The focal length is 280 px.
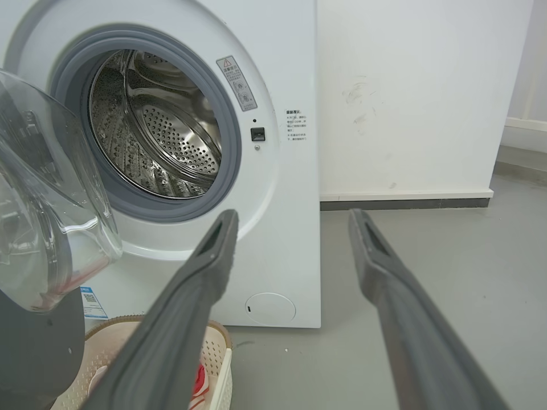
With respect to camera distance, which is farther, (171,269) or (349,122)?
(349,122)

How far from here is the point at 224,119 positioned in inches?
17.99

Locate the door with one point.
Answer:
[11, 187]

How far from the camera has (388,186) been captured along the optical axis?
1.076 metres

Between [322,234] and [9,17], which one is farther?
[322,234]

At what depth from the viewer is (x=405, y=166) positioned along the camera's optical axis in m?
1.029

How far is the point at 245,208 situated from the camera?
0.530 m

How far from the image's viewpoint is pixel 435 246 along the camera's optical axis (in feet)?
2.959

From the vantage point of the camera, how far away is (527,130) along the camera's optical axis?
1.315 metres

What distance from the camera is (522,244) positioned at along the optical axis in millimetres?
858

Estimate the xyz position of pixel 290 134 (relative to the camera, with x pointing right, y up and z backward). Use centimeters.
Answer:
(2.5, 10.9, -43.5)

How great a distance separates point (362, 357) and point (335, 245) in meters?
0.405

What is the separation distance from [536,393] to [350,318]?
1.255ft

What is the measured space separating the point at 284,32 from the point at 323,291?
64.3cm

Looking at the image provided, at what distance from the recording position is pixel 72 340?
271 mm

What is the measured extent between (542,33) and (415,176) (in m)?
0.901

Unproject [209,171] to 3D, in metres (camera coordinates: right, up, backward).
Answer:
(-0.207, 0.108, -0.921)

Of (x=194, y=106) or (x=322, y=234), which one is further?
(x=322, y=234)
